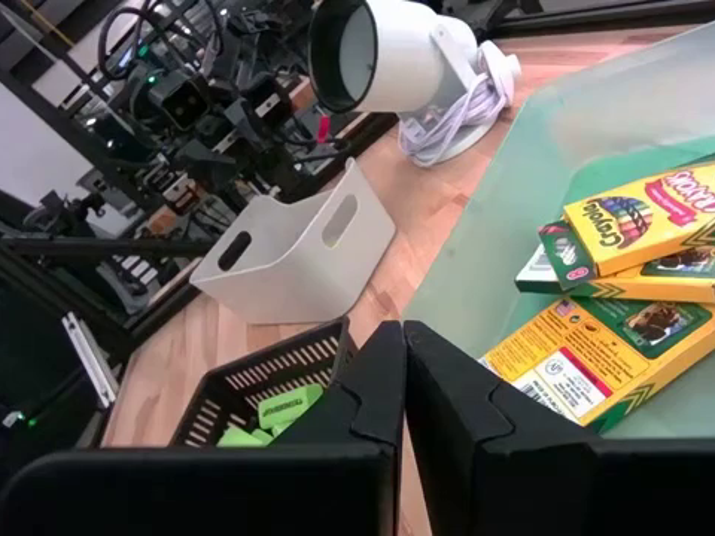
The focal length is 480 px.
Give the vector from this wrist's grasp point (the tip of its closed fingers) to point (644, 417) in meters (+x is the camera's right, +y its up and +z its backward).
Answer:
(0.111, -0.046, -0.098)

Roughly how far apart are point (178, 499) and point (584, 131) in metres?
0.37

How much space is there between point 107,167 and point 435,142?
1865 mm

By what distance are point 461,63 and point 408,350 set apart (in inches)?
17.43

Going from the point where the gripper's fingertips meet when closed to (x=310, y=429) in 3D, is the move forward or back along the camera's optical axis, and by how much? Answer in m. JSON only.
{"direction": "back", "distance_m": 0.047}

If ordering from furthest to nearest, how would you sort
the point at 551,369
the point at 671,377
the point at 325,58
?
1. the point at 325,58
2. the point at 551,369
3. the point at 671,377

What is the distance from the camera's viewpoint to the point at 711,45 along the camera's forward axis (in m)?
0.27

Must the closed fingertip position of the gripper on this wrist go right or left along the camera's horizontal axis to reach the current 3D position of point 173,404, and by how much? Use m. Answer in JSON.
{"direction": "left", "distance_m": 0.209}

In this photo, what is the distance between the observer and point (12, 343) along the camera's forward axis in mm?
811

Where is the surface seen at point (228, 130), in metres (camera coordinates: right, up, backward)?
(-0.143, 0.153, -0.545)

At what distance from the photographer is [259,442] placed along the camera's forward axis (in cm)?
34.2

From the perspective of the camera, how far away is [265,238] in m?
0.57

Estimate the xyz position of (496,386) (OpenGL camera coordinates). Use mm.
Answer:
(22, -18, -75)

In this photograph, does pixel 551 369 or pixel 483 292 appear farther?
pixel 483 292

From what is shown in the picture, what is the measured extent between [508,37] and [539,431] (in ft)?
2.35

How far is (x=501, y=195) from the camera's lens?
12.09 inches

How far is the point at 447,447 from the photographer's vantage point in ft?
0.24

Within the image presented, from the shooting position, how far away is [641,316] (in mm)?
228

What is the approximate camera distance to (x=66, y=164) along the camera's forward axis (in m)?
3.60

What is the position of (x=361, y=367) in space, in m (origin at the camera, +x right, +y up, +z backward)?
(0.001, -0.017, -0.082)

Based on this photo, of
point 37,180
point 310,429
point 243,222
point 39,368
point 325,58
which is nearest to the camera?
point 310,429

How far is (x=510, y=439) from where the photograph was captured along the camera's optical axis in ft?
0.20

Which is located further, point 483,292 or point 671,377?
point 483,292

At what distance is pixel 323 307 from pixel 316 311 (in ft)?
0.04

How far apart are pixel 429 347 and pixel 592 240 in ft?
0.64

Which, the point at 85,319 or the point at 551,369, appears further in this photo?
the point at 85,319

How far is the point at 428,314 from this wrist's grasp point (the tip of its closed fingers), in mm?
153
